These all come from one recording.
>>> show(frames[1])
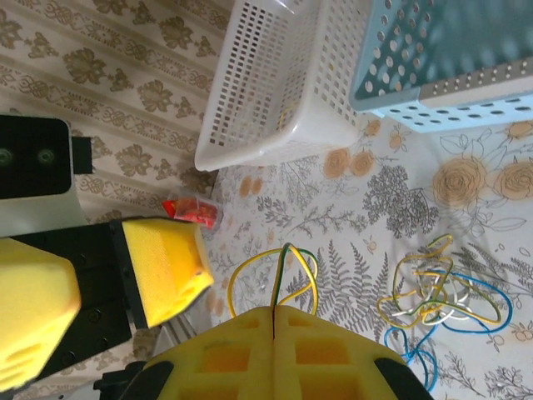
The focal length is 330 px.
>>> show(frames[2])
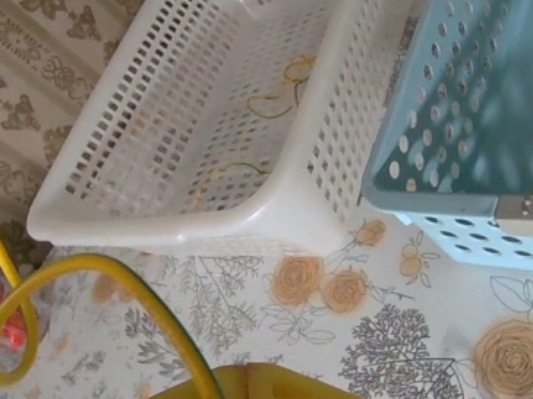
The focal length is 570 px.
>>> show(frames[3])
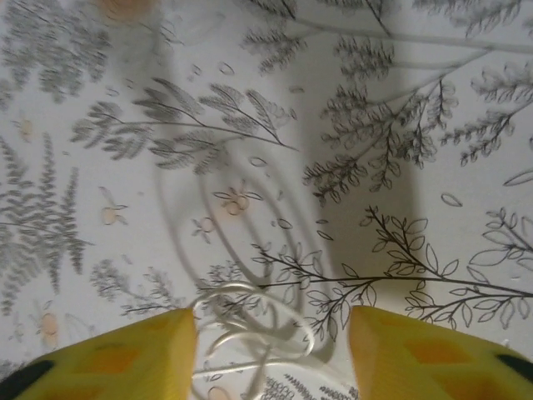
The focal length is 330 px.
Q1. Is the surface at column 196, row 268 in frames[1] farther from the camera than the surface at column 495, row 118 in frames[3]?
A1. yes

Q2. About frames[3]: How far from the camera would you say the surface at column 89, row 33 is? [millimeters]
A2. 148

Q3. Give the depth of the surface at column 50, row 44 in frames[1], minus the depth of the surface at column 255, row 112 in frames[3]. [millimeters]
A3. 464

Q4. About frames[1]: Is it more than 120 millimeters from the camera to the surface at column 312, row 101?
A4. yes

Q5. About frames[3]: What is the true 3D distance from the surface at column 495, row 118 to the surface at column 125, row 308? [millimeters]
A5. 149

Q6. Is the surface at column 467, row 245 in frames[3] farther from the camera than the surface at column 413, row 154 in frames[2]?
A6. no

